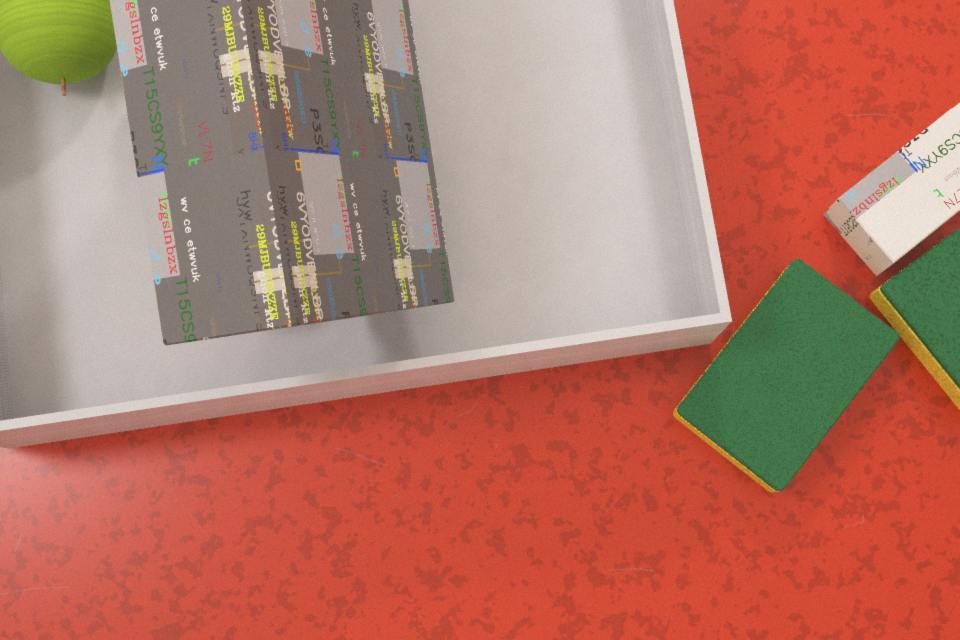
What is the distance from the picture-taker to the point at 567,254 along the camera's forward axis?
0.723 meters

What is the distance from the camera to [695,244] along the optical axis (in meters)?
0.685

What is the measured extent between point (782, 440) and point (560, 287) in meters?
0.148

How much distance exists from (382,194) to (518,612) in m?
0.242

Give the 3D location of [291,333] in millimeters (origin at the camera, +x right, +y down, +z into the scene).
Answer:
(-107, 8, 720)

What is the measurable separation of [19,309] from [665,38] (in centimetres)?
39.4

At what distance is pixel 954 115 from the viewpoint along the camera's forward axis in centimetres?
69.5

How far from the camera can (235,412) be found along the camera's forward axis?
0.707 meters

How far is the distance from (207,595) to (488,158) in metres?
0.292

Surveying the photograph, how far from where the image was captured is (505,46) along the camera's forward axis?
745 mm

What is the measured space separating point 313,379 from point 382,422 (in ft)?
0.266

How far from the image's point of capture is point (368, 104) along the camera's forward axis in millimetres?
619

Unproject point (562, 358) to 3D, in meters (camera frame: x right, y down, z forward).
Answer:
(0.044, 0.021, 0.685)

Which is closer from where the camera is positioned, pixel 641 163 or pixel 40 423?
pixel 40 423

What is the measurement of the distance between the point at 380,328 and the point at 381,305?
116 mm

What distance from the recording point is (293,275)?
0.537m

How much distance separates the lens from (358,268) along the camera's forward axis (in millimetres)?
588

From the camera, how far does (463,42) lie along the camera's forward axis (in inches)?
29.38

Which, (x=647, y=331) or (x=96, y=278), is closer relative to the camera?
(x=647, y=331)

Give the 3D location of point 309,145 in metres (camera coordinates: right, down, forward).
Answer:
(-0.076, -0.077, 0.563)
